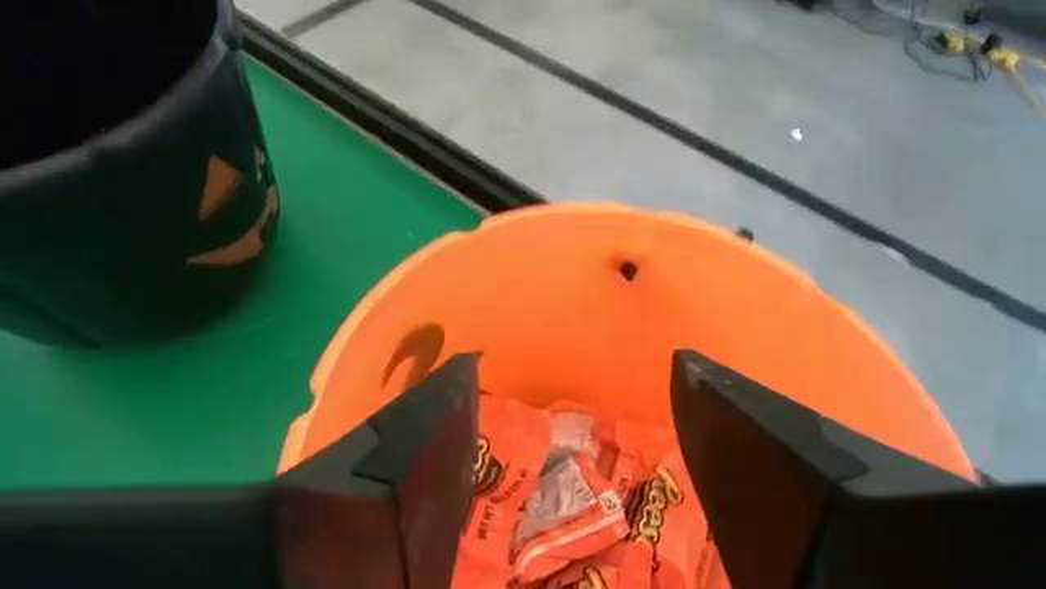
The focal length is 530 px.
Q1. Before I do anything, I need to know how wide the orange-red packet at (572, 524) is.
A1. About 1.8 inches across.

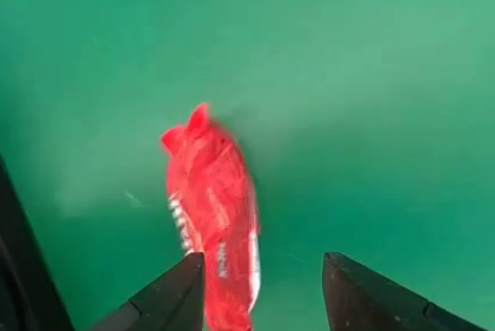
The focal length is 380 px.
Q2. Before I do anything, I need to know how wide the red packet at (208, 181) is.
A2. About 1.1 inches across.

